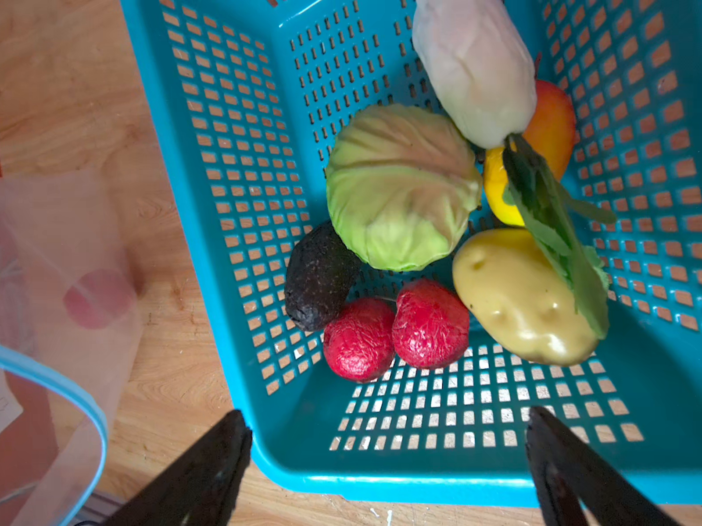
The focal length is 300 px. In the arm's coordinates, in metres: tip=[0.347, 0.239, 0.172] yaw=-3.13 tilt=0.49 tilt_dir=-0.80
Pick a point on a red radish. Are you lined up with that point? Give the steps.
Red radish: pixel (431, 318)
Where the gripper would land: (439, 318)
Gap right in the picture ≈ -0.005 m
Gap up in the picture ≈ -0.001 m
Picture right, in the arm's axes = (cos(yaw), sin(yaw)) = (cos(-3.13), sin(-3.13)) = (-1.000, -0.012)
Picture up, in the arm's axes = (-sin(yaw), cos(yaw)) = (0.012, -1.000)
Move = gap right × picture right + gap up × picture up = -0.005 × (-1.000, -0.012) + (-0.001) × (0.012, -1.000) = (0.005, 0.001) m
Target = tip + move = (0.347, 0.239) + (0.005, 0.001) = (0.352, 0.240) m
Length of the move = √(0.005² + 0.001²) = 0.005 m
Lined up (within 0.02 m)? 0.005 < 0.02, so yes
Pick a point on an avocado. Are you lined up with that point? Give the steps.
Avocado: pixel (323, 269)
Where the gripper would land: (439, 318)
Gap right in the picture ≈ -0.079 m
Gap up in the picture ≈ 0.027 m
Picture right, in the arm's axes = (cos(yaw), sin(yaw)) = (cos(-3.13), sin(-3.13)) = (-1.000, -0.012)
Picture up, in the arm's axes = (-sin(yaw), cos(yaw)) = (0.012, -1.000)
Move = gap right × picture right + gap up × picture up = -0.079 × (-1.000, -0.012) + 0.027 × (0.012, -1.000) = (0.079, -0.026) m
Target = tip + move = (0.347, 0.239) + (0.079, -0.026) = (0.426, 0.213) m
Length of the move = √(0.079² + (-0.026)²) = 0.083 m
Lined up (within 0.02 m)? 0.083 ≥ 0.02, so no
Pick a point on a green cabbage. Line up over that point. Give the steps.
Green cabbage: pixel (405, 183)
Where the gripper would land: (439, 318)
Gap right in the picture ≈ -0.013 m
Gap up in the picture ≈ 0.077 m
Picture right, in the arm's axes = (cos(yaw), sin(yaw)) = (cos(-3.13), sin(-3.13)) = (-1.000, -0.012)
Picture up, in the arm's axes = (-sin(yaw), cos(yaw)) = (0.012, -1.000)
Move = gap right × picture right + gap up × picture up = -0.013 × (-1.000, -0.012) + 0.077 × (0.012, -1.000) = (0.014, -0.077) m
Target = tip + move = (0.347, 0.239) + (0.014, -0.077) = (0.361, 0.162) m
Length of the move = √(0.014² + (-0.077)²) = 0.078 m
Lined up before the move (within 0.02 m)? 0.078 ≥ 0.02, so no
